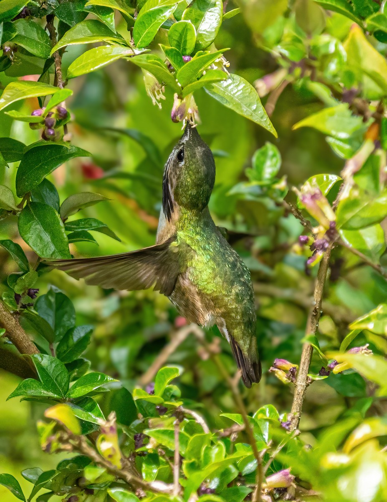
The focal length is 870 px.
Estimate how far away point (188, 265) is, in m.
0.29
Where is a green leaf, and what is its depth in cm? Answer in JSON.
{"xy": [42, 164], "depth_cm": 23.2}
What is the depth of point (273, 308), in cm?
37.2
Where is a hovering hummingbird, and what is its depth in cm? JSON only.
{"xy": [188, 258], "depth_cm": 29.0}
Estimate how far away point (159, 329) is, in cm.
36.3
